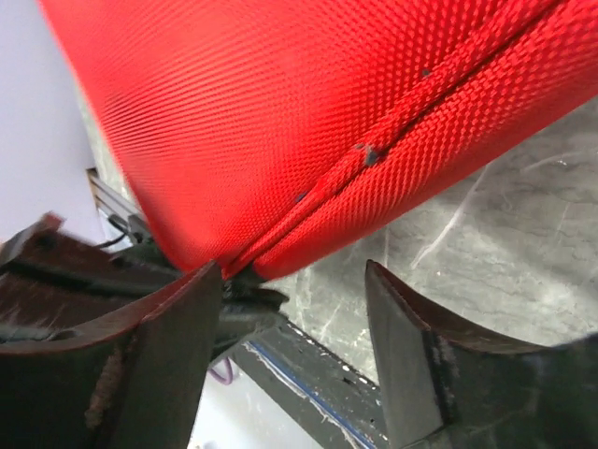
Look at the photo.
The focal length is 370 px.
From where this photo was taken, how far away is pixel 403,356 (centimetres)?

9.0 centimetres

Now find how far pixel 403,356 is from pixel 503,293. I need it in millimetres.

99 millimetres

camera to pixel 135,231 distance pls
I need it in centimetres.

51.3 centimetres

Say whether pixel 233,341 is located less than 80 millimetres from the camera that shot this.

No

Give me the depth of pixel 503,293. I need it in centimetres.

16.5 centimetres

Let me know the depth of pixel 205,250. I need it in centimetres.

15.3 centimetres

